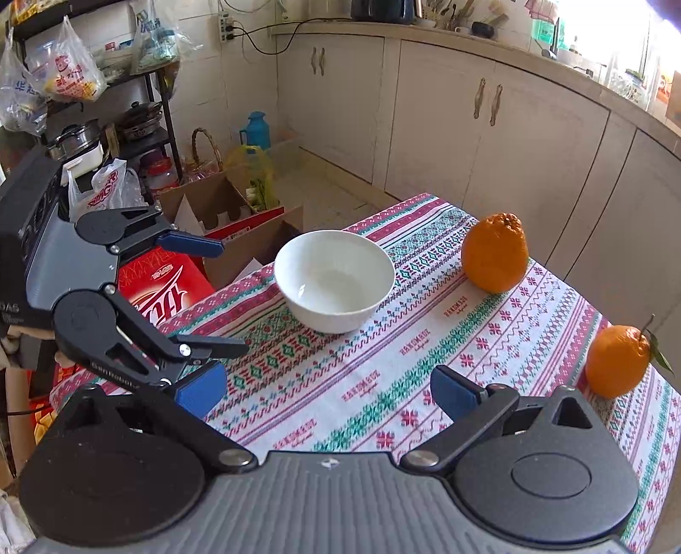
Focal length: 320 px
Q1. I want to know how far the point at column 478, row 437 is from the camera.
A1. 65 mm

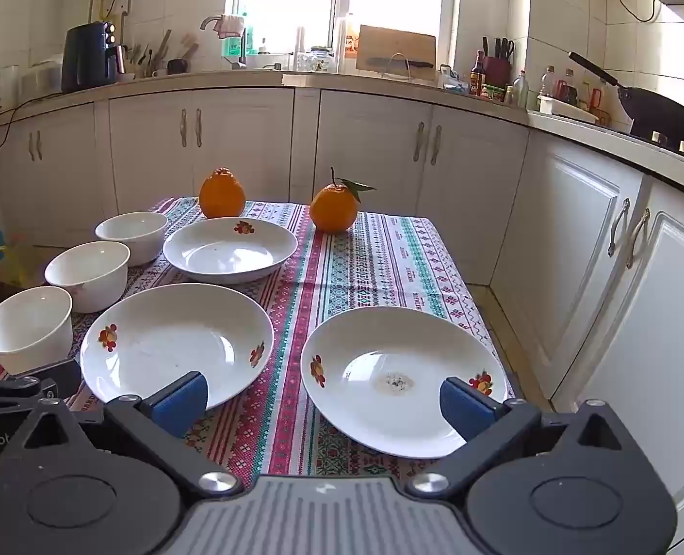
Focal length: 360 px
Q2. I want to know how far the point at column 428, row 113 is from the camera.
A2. 1119 mm

